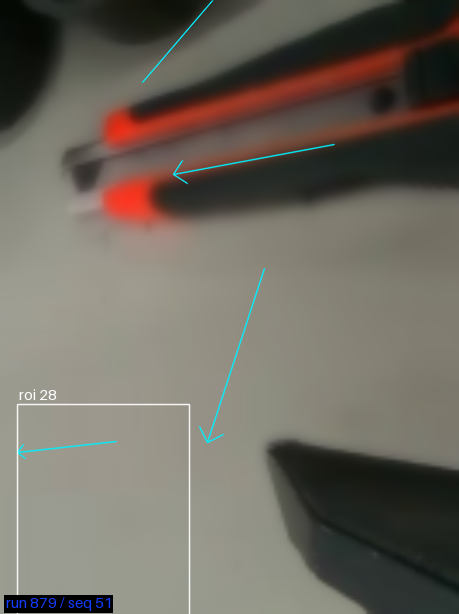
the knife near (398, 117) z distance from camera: 13.0 cm
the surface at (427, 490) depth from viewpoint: 8.1 cm
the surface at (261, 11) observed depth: 16.7 cm
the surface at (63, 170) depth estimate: 19.7 cm
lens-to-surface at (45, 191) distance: 20.6 cm
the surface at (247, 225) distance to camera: 16.4 cm
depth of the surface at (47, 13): 17.3 cm
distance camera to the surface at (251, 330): 16.2 cm
